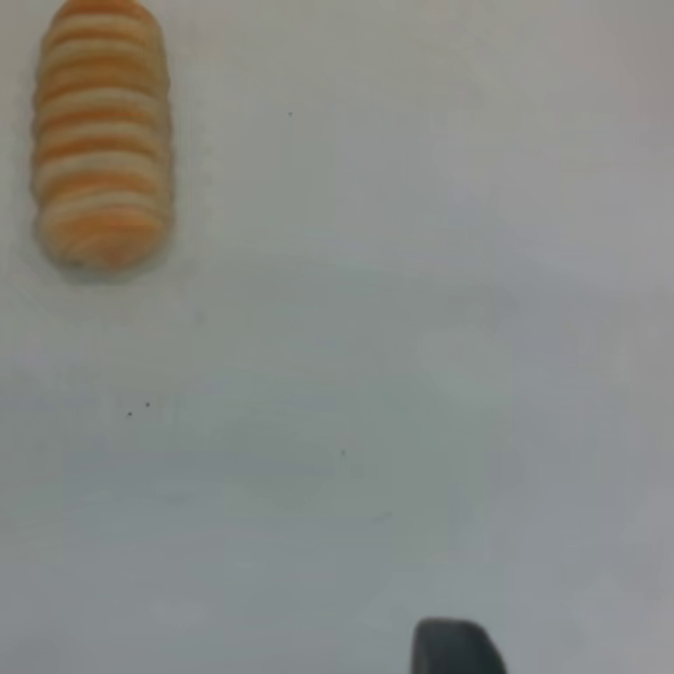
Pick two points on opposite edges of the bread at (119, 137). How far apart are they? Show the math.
True span ≈ 6.4 cm
Endpoints: (34, 137), (173, 137)
Span in the image = 173 − 34 = 139 px
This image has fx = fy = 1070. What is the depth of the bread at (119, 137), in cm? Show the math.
Depth = focal length × true span ÷ span in the image = 1070 × 6.4 ÷ 139 = 49.3 cm
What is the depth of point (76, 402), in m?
0.47
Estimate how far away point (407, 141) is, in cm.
53.5
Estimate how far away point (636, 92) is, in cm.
55.0
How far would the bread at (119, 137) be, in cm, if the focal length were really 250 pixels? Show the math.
Depth = focal length × true span ÷ span in the image = 250 × 6.4 ÷ 139 = 11.5 cm
